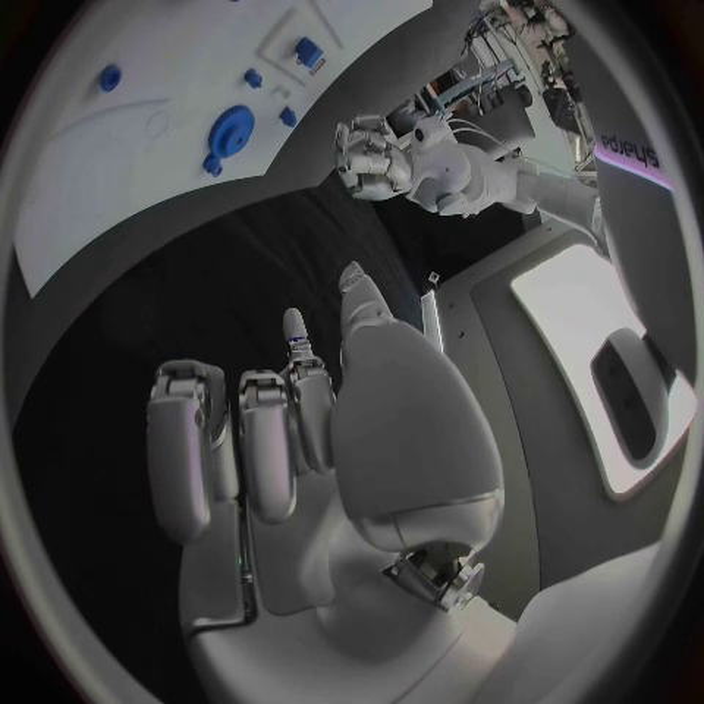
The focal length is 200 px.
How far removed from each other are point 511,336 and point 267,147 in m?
2.24

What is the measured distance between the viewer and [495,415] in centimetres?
139.3

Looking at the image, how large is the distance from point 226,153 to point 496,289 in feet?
9.09

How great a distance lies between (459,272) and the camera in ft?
9.02

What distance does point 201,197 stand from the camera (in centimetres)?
22.3

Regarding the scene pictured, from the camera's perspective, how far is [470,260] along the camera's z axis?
8.542ft

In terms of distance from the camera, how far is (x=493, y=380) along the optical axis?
1544mm

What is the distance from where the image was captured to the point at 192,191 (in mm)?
195

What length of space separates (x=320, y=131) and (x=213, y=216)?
0.28m

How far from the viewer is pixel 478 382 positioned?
164.8cm

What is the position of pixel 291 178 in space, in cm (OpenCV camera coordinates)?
(-15.2, -38.4, 45.3)

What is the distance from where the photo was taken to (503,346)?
63.19 inches

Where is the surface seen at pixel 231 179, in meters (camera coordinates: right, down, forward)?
(-0.190, -0.228, 0.246)

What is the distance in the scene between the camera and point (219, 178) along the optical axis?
21.7 centimetres

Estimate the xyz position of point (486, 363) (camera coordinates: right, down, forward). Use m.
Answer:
(1.393, 0.087, 1.681)
